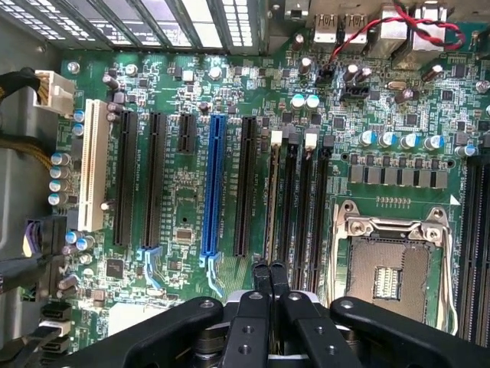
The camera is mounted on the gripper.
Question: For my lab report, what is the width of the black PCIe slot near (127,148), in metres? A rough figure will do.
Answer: 0.01

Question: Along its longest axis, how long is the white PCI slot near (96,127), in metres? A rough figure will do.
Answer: 0.08

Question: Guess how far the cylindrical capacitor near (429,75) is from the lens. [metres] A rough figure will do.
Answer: 0.18

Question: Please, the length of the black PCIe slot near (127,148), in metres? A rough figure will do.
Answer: 0.09

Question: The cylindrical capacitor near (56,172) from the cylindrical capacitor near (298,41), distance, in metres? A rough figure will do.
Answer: 0.18

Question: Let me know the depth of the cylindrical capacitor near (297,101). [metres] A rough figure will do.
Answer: 0.19

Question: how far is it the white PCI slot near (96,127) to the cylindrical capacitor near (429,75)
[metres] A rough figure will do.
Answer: 0.21

